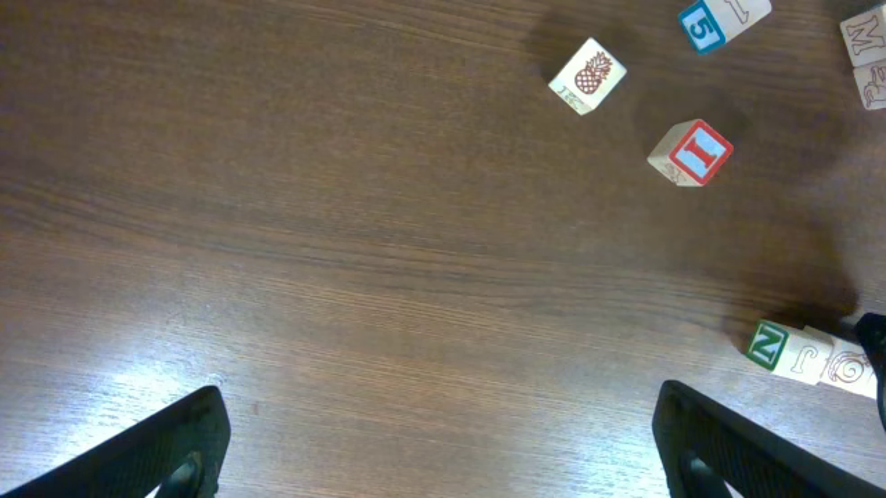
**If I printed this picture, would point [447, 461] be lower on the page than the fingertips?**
Yes.

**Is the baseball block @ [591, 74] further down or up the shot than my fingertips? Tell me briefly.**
The baseball block @ [591, 74] is further up in the shot.

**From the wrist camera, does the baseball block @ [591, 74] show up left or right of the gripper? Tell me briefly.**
My answer: right.

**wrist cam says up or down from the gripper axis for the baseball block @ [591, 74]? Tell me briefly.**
Up, toward the baseball block @ [591, 74].

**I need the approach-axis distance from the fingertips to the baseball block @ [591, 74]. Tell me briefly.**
About 0.214m.

